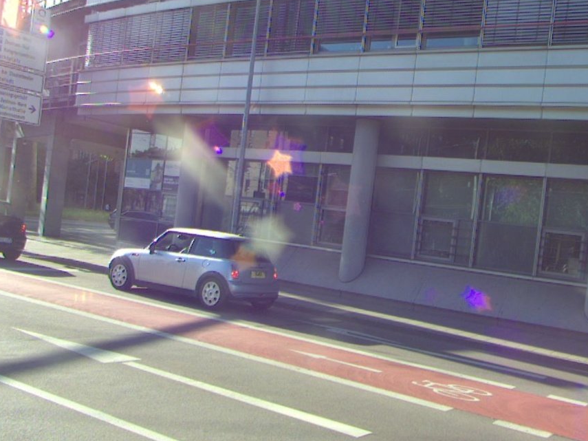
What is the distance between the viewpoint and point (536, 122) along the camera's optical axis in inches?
568

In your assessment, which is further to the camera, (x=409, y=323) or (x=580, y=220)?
(x=580, y=220)

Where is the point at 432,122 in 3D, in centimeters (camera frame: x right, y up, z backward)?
(329, 221, -1583)

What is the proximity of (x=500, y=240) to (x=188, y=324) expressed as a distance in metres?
8.09

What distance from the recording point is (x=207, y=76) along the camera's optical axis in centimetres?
1941

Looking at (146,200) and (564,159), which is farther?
(146,200)

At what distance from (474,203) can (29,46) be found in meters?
16.0

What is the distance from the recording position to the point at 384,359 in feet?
31.4

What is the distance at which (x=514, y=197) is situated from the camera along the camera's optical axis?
50.9 feet

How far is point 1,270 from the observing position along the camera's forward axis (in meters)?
15.4

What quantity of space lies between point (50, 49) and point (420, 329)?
864 inches

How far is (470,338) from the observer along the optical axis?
12333 millimetres

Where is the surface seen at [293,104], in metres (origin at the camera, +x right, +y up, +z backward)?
(0.01, 2.81, -17.36)

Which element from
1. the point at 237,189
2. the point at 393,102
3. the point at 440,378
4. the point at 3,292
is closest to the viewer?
the point at 440,378

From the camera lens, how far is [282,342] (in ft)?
32.5

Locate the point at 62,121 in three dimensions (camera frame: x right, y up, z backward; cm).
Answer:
(-906, 374, -2766)

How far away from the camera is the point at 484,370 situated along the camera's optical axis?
31.9 ft

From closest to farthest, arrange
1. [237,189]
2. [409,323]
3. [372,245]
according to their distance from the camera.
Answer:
[409,323]
[372,245]
[237,189]

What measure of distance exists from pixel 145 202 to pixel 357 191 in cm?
1031

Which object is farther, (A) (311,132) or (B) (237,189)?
(B) (237,189)

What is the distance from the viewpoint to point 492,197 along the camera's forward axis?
51.7ft

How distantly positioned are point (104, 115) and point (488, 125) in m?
12.9

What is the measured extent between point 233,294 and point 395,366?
4118 millimetres
